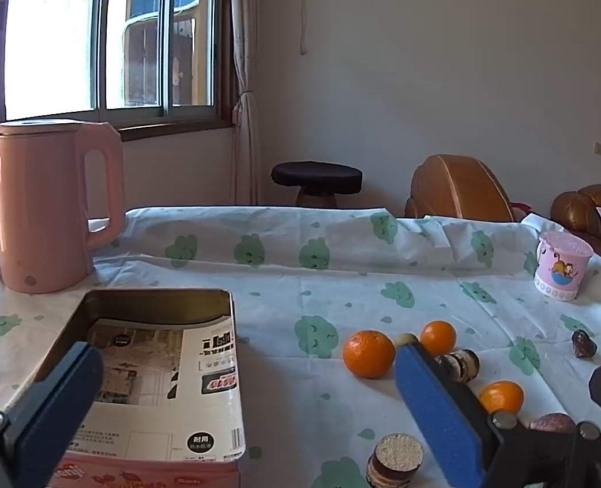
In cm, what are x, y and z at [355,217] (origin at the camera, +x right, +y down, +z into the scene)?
(8.6, -4.1, 54.8)

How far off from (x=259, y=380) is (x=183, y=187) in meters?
1.826

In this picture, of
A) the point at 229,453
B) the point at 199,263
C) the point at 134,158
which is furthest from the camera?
the point at 134,158

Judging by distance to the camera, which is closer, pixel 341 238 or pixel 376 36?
pixel 341 238

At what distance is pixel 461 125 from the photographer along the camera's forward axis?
2.349 meters

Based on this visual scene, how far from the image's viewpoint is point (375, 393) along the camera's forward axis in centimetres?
28.1

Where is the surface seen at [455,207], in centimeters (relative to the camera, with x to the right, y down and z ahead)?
(65.3, -14.9, 137.4)

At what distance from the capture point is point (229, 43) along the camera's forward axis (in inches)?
85.51

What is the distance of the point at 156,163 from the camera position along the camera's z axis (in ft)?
5.445

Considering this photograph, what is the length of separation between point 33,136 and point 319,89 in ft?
8.091

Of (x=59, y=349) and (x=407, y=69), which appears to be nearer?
(x=59, y=349)

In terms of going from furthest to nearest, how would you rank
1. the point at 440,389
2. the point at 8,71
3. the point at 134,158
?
the point at 134,158 > the point at 8,71 > the point at 440,389

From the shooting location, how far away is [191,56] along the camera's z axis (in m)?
1.984

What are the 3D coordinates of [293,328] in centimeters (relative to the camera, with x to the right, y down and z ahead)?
(-0.6, 8.8, 36.4)

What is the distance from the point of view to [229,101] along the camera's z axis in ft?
7.642

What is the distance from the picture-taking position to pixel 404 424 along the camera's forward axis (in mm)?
248

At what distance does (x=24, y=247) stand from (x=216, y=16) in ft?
7.635

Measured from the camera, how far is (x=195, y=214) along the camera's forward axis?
20.52 inches

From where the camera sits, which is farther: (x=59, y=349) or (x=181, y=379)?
(x=181, y=379)

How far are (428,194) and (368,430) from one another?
1.744 metres

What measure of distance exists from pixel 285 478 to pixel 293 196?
2.437m

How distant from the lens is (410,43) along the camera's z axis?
2.226 metres

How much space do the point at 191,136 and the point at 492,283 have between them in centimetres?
186.6
